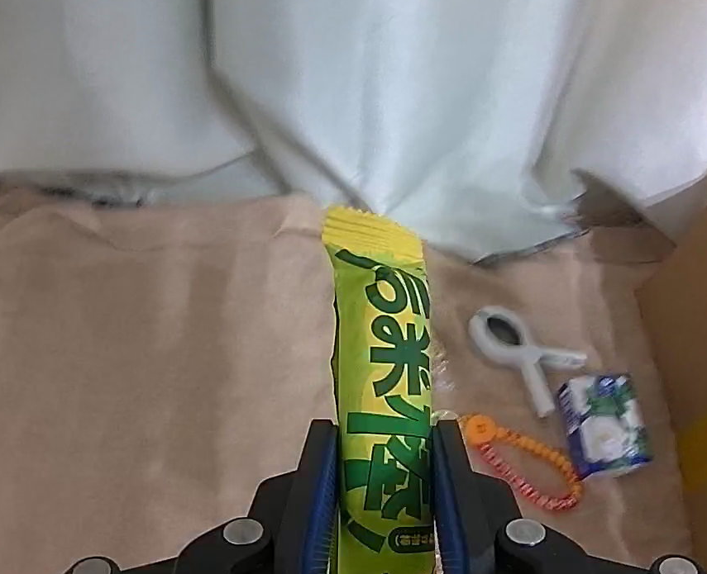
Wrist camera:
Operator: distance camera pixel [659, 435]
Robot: Its depth is about 322 millimetres.
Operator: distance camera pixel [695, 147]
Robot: Its depth is about 290 millimetres.
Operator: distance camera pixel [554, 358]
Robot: Its depth is about 348 millimetres.
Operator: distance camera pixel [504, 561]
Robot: Its depth is about 73 millimetres.
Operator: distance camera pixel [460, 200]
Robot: Its depth is about 418 millimetres.
